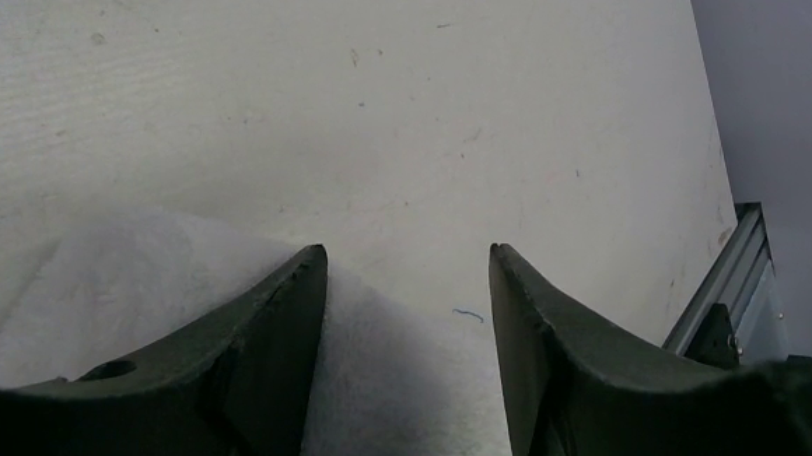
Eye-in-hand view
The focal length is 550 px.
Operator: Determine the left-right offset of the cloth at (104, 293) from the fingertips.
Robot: Left by 0.086 m.
